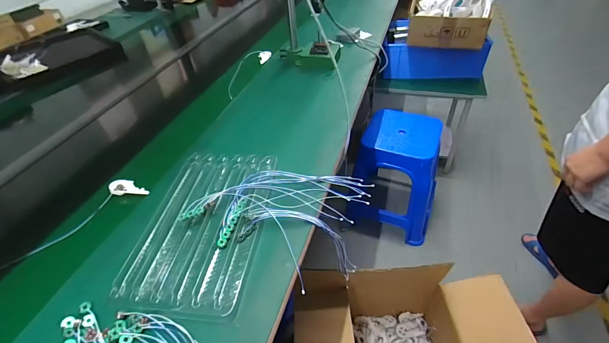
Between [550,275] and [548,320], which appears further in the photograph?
[550,275]

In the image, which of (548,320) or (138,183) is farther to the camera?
(548,320)

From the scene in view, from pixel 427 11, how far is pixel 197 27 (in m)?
1.330

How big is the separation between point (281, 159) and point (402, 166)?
1.957 ft

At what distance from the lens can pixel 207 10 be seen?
191.8 centimetres

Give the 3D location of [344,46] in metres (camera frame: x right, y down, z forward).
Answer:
(0.153, -0.472, 1.182)

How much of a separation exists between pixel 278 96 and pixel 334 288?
2.016 feet

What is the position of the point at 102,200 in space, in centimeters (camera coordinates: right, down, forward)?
(-45.7, 6.5, 70.4)

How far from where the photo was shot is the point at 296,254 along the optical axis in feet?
1.876

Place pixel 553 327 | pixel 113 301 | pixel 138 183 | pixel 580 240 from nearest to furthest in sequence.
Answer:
pixel 113 301
pixel 138 183
pixel 580 240
pixel 553 327

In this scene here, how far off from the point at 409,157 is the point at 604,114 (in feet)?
1.810

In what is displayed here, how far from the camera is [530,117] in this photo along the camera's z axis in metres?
1.754

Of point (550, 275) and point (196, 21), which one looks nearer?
point (550, 275)

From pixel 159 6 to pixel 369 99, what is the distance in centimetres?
136.2

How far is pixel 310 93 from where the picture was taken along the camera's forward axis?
0.973m

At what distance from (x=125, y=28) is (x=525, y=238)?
85.32 inches

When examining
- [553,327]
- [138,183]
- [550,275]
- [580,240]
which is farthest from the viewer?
[550,275]

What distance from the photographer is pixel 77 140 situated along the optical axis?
170.2 centimetres

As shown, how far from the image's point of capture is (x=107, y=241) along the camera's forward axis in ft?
2.015

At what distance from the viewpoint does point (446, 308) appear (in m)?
0.952

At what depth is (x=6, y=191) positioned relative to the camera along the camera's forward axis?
1.340 metres

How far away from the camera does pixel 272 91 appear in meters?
1.013

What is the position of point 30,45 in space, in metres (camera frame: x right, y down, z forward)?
(-1.114, -0.513, 1.268)
